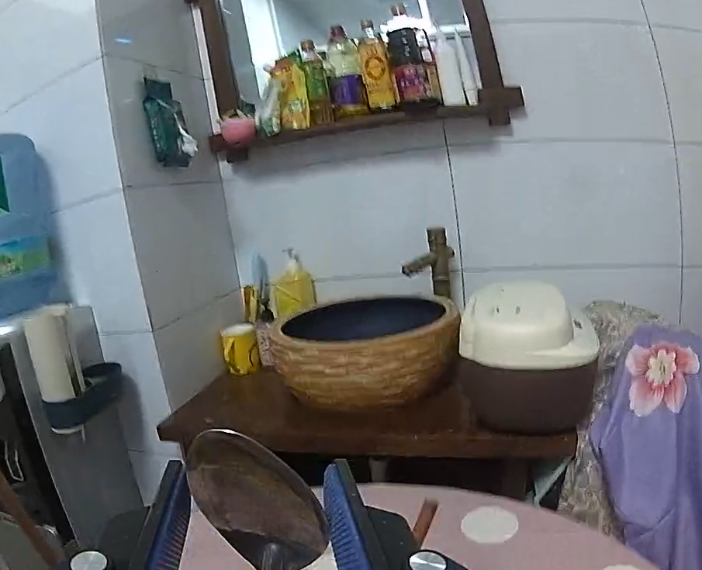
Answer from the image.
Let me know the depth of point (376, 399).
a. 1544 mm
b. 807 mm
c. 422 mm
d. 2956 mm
b.
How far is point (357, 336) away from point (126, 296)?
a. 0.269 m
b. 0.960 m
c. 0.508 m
c.
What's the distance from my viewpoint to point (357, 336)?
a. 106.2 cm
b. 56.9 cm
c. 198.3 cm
a.
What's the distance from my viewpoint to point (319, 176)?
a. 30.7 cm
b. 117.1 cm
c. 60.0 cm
b.
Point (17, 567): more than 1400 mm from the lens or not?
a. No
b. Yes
a.
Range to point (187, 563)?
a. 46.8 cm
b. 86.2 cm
a.
